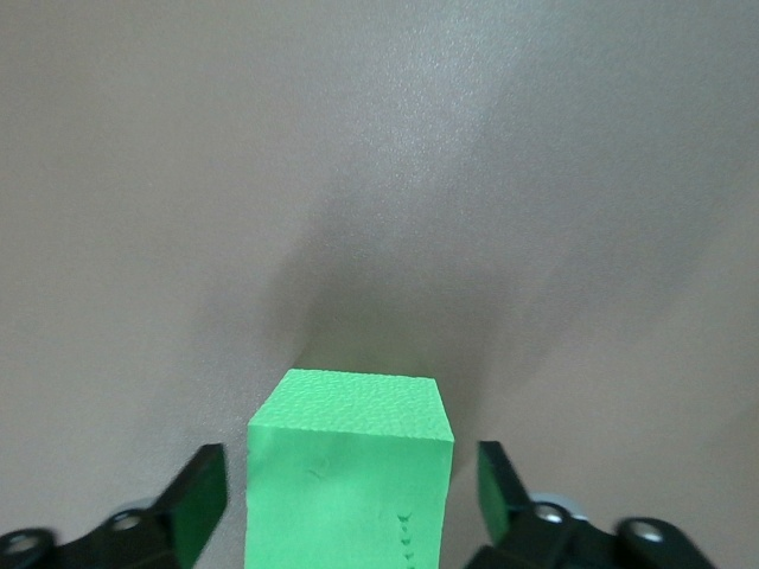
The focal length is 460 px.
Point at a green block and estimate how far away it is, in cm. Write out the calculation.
Position in the image: (351, 449)
Edges: (248, 468), (450, 473)
Span in pixels = sqrt((450 - 248)^2 + (473 - 468)^2) = 202 px
True span: about 5.9 cm
Distance = focal length * true span / span in pixels = 460 * 5.9 / 202 = 13.4 cm
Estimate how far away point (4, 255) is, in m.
0.18
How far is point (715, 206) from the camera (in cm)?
17.8
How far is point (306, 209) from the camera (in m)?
0.18
